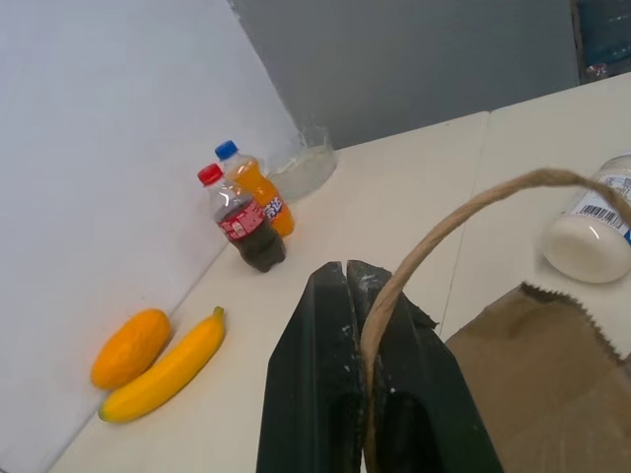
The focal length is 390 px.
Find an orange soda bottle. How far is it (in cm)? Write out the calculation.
Location: (242, 169)
Edges: (220, 145), (294, 224)
Size in the image = √((294 − 220)² + (224 − 145)²) = 108 px
True size ≈ 15.7 cm
Distance = focal length × true size / size in the image = 390 × 15.7 / 108 = 56.7 cm
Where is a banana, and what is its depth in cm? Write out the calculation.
Location: (141, 396)
Edges: (159, 361), (181, 388)
Size in the image = √((181 − 159)² + (388 − 361)²) = 35 px
True size ≈ 3.8 cm
Distance = focal length × true size / size in the image = 390 × 3.8 / 35 = 42.3 cm
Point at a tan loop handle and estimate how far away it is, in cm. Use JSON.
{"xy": [390, 291], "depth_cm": 7.0}
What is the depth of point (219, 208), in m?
0.483
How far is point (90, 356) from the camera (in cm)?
47.4
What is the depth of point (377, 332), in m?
0.064
